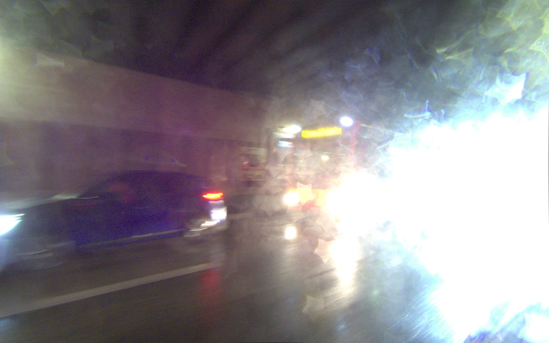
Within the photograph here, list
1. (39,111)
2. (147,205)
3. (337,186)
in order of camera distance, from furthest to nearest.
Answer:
(39,111), (337,186), (147,205)

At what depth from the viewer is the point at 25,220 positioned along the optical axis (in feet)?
13.1

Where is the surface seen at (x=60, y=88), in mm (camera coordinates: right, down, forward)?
(-6469, -2371, 8718)

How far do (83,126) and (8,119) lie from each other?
177cm

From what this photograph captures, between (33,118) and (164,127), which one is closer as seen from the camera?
(33,118)

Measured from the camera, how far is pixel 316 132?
28.7 ft

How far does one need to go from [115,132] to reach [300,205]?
6.68 metres

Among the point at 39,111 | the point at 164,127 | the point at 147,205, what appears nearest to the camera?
the point at 147,205

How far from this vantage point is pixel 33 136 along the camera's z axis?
8.37 meters

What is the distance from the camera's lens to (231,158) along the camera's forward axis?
40.8 feet

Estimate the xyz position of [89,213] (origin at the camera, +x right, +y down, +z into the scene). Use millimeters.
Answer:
(-2878, 685, 4504)

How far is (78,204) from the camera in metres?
4.46

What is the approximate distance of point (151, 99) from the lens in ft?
34.1

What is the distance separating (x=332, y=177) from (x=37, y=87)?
357 inches

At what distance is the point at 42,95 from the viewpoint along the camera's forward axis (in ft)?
27.8

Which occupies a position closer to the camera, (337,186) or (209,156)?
(337,186)

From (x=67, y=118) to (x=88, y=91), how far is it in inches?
41.4

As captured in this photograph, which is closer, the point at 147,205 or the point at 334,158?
the point at 147,205

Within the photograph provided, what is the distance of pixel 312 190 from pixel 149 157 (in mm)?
6093

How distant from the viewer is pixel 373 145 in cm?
834

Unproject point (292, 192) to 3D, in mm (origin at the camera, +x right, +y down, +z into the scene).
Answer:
(684, 760, 9175)

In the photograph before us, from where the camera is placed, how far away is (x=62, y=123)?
28.8ft

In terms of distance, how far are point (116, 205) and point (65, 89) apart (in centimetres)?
626
